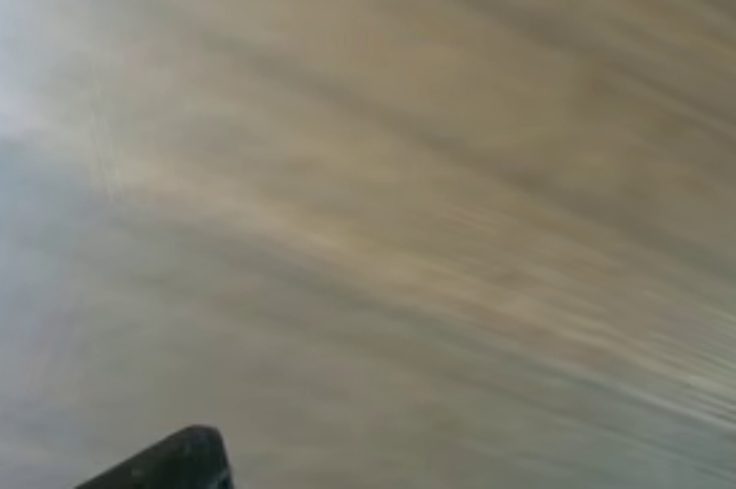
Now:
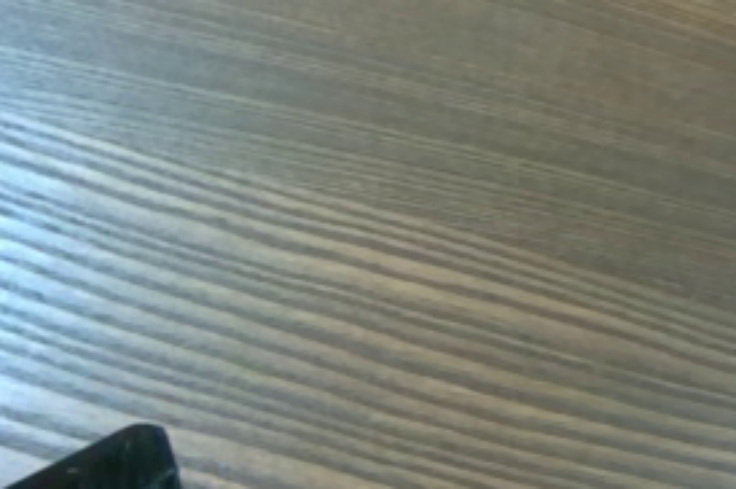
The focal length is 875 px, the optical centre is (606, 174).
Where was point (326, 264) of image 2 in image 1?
out of view
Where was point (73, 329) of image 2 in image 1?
out of view
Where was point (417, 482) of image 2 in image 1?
out of view
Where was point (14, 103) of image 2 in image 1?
out of view
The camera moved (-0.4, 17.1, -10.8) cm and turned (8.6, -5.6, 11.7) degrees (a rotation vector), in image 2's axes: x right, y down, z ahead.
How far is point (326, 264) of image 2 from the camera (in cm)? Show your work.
In image 1: out of view, so can't triangulate
Estimated depth ≈ 30.5 cm
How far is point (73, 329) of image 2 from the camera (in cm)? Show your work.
In image 1: out of view, so can't triangulate
Estimated depth ≈ 27.3 cm
